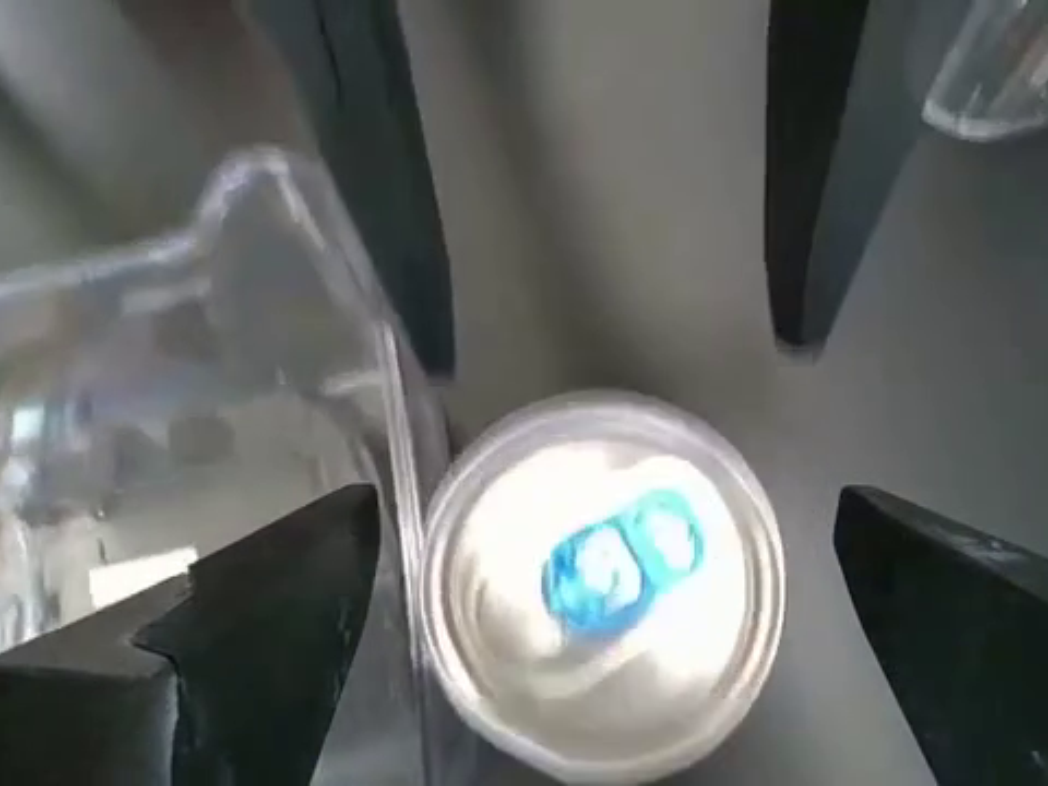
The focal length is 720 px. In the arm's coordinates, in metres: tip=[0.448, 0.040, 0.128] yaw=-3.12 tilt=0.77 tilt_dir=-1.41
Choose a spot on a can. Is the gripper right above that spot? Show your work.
Can: at (597, 579)
Spot straight below the gripper: (609, 518)
Gap right in the image ≈ -0.002 m
Gap up in the image ≈ -0.010 m
Image right, in the arm's axes = (cos(yaw), sin(yaw)) = (cos(-3.12), sin(-3.12)) = (-1.000, -0.022)
Image up, in the arm's axes = (-sin(yaw), cos(yaw)) = (0.022, -1.000)
Move = gap right · image right + gap up · image up = -0.002 · (-1.000, -0.022) + (-0.010) · (0.022, -1.000) = (0.002, 0.010) m
New position = tip + move = (0.448, 0.040) + (0.002, 0.010) = (0.450, 0.050) m
Length of the move = √(0.002² + 0.010²) = 0.010 m
Lined up (within 0.02 m)? 0.010 < 0.02, so yes
